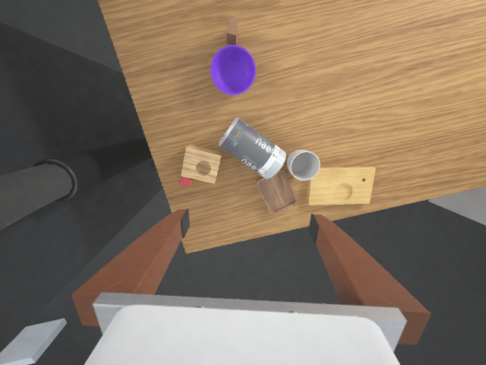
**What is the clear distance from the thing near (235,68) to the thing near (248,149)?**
about 40mm

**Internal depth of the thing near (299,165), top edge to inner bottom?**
about 51mm

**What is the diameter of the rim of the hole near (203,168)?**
about 30mm

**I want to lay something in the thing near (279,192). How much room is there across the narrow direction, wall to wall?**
about 56mm

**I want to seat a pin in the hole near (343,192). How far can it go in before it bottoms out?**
about 5mm

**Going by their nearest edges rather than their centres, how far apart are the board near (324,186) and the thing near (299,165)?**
about 8mm

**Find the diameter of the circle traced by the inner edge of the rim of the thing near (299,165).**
about 55mm

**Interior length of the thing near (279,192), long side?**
about 80mm

